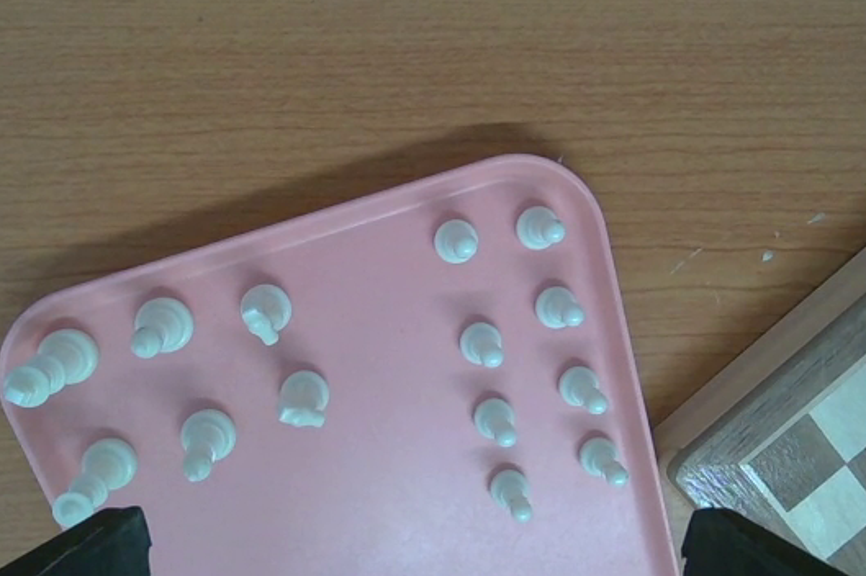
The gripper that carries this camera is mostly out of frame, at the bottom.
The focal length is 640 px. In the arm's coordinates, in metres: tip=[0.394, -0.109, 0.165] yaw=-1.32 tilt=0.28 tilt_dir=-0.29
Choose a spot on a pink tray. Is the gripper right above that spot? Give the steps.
Pink tray: at (362, 522)
Spot straight below the gripper: (360, 332)
Offset right in the image ≈ 0.000 m
Offset up in the image ≈ -0.078 m
Image right, in the arm's axes = (cos(yaw), sin(yaw)) = (cos(-1.32), sin(-1.32)) = (0.248, -0.969)
Image up, in the arm's axes = (-sin(yaw), cos(yaw)) = (0.969, 0.248)
Move = offset right · image right + offset up · image up = 0.000 · (0.248, -0.969) + (-0.078) · (0.969, 0.248) = (-0.076, -0.019) m
Goal = tip + move = (0.394, -0.109) + (-0.076, -0.019) = (0.318, -0.128) m
Distance to move = √((-0.076)² + (-0.019)²) = 0.078 m
Lined up (within 0.02 m)? 0.078 ≥ 0.02, so no
